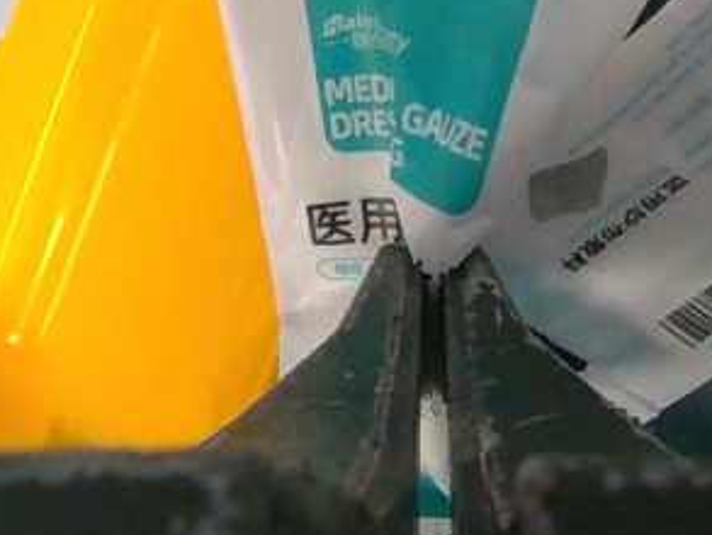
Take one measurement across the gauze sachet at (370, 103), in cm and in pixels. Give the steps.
Real size: about 4.6 cm
Edges: (246, 126), (600, 62)
Apparent size = sqrt((600 - 246)^2 + (126 - 62)^2) = 360 px
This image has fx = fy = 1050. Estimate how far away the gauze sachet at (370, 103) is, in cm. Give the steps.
Distance = focal length * real size / apparent size = 1050 * 4.6 / 360 = 13.4 cm
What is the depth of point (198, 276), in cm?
27.6
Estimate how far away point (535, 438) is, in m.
0.08
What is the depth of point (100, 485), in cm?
3.4
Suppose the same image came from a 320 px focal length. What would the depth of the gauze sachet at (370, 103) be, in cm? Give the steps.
Distance = focal length * real size / apparent size = 320 * 4.6 / 360 = 4.1 cm
